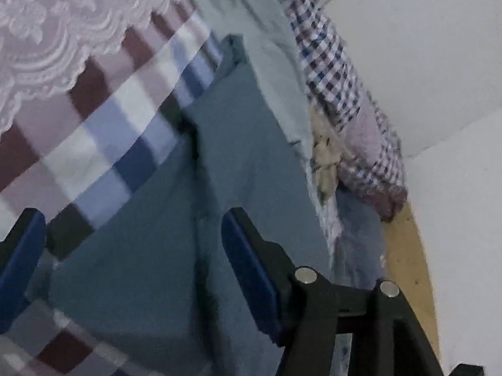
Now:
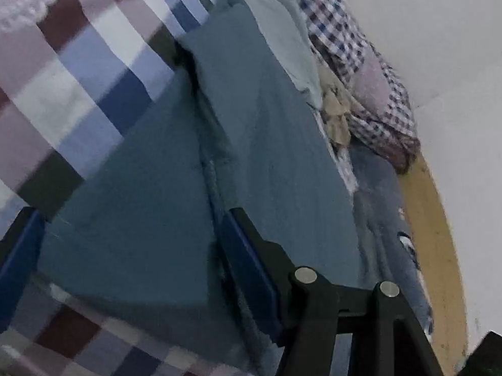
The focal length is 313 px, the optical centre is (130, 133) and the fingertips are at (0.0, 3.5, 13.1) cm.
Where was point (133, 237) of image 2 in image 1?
[129, 278]
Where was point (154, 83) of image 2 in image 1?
[160, 151]
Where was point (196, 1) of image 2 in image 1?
[203, 64]
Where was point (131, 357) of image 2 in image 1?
out of view
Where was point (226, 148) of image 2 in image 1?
[214, 209]
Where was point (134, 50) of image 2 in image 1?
[147, 119]
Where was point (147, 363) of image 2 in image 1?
out of view
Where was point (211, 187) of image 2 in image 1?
[199, 240]
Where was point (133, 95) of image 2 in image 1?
[142, 161]
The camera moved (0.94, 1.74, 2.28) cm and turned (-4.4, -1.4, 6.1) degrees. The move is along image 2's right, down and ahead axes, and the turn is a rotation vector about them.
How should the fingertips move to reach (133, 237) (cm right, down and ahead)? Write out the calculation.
In image 1: (129, 278)
Lens distortion: too large to triangulate
Depth ≈ 13.4 cm
Right of the camera ≈ 0.2 cm
Down from the camera ≈ 4.6 cm
From the fingertips = (right, down, depth) - fingertips = (0.2, 4.6, 13.4) - (0.0, 3.5, 13.1) = (0.2, 1.1, 0.3) cm
If I closed now, would that point be between the fingertips? maybe
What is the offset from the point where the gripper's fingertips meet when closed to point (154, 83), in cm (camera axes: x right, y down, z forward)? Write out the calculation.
In image 1: (160, 151)
Lens distortion: small
With the camera's turn undone = (160, 151) rotated by (4.4, 1.4, -6.1) degrees = (168, 123)
Disparity in y = 123 - 83 = 40 px
Pixels from centre = 123 - 133 = -10 px
Depth = (focal length * move down - pixels from centre * move ahead) / disparity = (313 * 1.74 - (-10) * 2.28) / 40 = (544.62 - (-22.8)) / 40 = 567.42 / 40 = 14.2 cm
Right of the camera = (x - centre x) * depth / focal length = (154 - 130) * 14.2 / 313 = 1.1 cm
Down from the camera = (y - centre y) * depth / focal length = (83 - 133) * 14.2 / 313 = -2.3 cm
From the fingertips = (right, down, depth) - fingertips = (1.1, -2.3, 14.2) - (0.0, 3.5, 13.1) = (1.1, -5.8, 1.1) cm
If I closed now, would that point be between the fingertips? no
